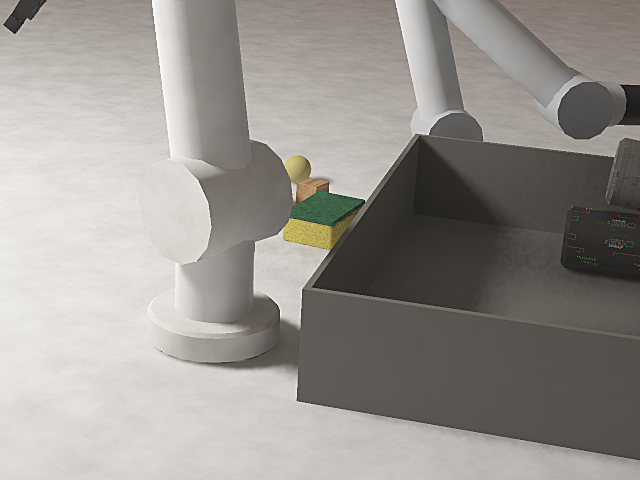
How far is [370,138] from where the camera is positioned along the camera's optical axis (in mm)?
2085

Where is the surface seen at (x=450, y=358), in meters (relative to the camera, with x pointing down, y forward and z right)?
(0.111, 1.114, 0.122)

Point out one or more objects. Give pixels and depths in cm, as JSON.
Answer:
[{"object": "ball", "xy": [298, 168], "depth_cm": 179.8}]

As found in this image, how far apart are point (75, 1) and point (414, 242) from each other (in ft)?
6.291

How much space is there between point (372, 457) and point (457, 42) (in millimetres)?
2021

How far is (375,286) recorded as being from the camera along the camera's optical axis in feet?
4.752

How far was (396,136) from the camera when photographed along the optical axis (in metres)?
2.106

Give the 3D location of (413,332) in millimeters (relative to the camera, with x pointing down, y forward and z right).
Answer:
(87, 1115, 88)

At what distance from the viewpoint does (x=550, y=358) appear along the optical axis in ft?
3.570

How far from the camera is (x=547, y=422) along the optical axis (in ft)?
3.642

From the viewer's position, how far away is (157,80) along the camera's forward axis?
2.411 m

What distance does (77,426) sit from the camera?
1.104 m

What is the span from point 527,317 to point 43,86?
4.180 feet

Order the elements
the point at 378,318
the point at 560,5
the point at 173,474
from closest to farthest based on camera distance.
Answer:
the point at 173,474
the point at 378,318
the point at 560,5

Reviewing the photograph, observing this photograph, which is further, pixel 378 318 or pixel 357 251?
pixel 357 251

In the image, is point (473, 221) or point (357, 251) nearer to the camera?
point (357, 251)

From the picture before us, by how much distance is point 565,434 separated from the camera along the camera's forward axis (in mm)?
1109

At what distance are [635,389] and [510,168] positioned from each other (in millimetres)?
619
